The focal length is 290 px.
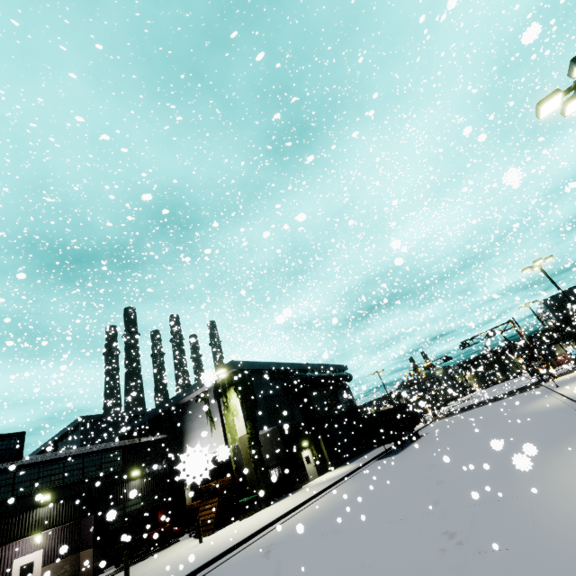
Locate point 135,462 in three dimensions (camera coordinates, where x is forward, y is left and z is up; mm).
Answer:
(24125, 12779, -14588)

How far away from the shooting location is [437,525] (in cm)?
806

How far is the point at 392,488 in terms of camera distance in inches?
549

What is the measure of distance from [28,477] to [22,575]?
5568mm

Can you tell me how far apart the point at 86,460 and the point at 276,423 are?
1494 cm

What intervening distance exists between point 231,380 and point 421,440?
64.3ft

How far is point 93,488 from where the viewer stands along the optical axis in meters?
21.2

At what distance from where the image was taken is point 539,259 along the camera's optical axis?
24578mm

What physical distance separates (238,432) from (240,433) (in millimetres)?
217

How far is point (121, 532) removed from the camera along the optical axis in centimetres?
2112

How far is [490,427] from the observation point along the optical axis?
2130 centimetres

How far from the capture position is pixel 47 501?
62.6ft

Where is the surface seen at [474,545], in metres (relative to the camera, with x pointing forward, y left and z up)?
(6.34, -4.11, -5.67)

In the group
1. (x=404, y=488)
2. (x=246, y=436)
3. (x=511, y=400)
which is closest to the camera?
(x=404, y=488)

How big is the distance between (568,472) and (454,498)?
335cm

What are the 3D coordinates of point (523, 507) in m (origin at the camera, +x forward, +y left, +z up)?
(7.28, -5.95, -5.54)

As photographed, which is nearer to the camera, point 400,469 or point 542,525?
point 542,525

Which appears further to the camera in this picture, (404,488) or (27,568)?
(27,568)

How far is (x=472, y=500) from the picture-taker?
884 cm

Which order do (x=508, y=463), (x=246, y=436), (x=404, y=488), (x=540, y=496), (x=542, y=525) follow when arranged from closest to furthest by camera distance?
(x=542, y=525)
(x=540, y=496)
(x=508, y=463)
(x=404, y=488)
(x=246, y=436)

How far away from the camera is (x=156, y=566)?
14531 millimetres

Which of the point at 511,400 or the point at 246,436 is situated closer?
the point at 246,436

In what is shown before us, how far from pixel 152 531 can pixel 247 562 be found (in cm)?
1698
